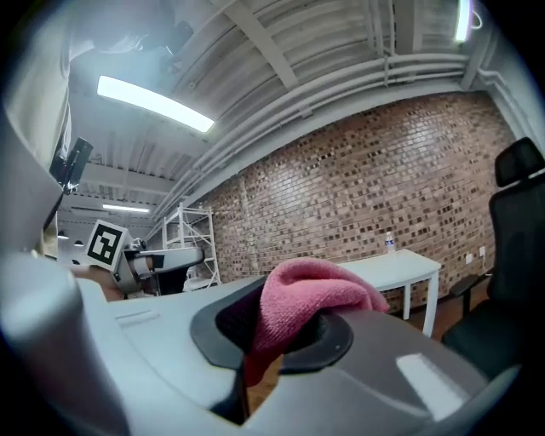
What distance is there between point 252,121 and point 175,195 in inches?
94.06

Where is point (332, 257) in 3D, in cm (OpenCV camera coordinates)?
(59.3, 45.2, 121.6)

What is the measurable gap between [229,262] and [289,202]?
136.3cm

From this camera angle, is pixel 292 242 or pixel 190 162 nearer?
pixel 292 242

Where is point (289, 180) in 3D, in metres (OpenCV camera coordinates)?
(0.185, -0.407, 1.520)

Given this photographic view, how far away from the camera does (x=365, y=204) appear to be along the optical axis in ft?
3.591

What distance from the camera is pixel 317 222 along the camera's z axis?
52.16 inches

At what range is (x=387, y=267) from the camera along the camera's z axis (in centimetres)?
70.3

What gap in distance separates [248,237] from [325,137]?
162.7 cm

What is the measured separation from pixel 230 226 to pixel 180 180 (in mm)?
1317

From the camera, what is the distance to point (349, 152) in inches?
46.74

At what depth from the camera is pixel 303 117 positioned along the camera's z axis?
4.797 ft

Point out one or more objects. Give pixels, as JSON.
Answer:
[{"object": "pink cloth", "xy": [311, 298]}]

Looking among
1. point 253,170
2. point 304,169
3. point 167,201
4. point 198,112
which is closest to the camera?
point 198,112

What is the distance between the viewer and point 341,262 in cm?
116.8

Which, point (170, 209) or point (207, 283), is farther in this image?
point (170, 209)

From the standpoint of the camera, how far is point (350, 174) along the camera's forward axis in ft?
3.874

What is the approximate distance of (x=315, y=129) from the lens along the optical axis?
1.386m
